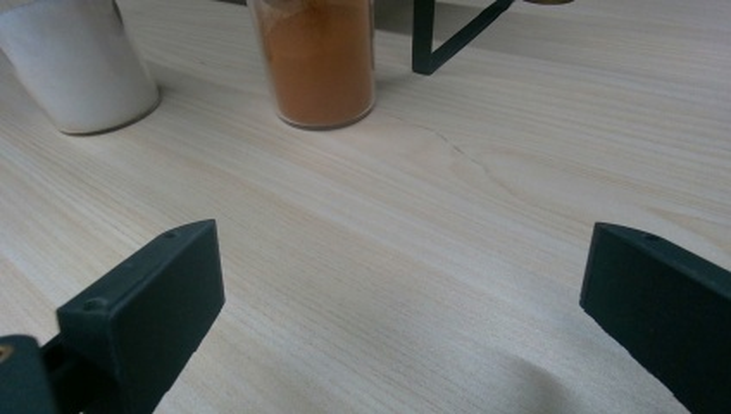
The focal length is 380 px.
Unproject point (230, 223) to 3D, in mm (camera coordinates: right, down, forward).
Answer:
(-74, 8, 206)

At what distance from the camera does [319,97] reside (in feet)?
0.81

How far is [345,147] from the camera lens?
25.1 cm

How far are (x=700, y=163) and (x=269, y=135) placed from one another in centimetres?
27.0

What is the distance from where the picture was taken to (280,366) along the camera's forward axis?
5.83 inches

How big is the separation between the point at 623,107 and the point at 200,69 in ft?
1.20

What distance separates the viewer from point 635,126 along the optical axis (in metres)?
0.25

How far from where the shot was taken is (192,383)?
0.14m

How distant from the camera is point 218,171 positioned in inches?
9.55

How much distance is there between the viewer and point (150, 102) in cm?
31.1

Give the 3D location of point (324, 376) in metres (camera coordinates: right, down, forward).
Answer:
(-0.015, 0.065, 0.144)

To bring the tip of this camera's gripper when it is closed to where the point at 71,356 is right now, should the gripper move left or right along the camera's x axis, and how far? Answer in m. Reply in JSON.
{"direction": "left", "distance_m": 0.053}

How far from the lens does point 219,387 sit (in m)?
0.14

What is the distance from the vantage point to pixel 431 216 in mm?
199

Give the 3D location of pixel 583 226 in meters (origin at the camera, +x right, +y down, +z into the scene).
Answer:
(0.110, 0.009, 0.186)

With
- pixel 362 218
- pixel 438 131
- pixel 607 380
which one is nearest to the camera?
pixel 607 380

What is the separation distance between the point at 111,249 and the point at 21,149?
159mm

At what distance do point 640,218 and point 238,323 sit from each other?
20.1 centimetres

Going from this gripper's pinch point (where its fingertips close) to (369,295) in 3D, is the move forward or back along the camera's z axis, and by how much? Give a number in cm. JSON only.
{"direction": "forward", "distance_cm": 5.6}

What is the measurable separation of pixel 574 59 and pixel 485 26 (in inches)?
3.83

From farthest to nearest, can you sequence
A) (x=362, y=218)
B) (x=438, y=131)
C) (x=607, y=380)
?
(x=438, y=131), (x=362, y=218), (x=607, y=380)

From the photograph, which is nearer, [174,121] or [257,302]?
[257,302]

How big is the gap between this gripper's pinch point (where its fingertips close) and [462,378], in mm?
68

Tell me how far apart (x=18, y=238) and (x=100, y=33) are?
153mm

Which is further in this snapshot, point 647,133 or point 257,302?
point 647,133

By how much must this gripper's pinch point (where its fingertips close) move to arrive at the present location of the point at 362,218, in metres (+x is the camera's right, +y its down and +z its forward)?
(-0.010, -0.003, 0.090)

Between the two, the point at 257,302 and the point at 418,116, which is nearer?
the point at 257,302
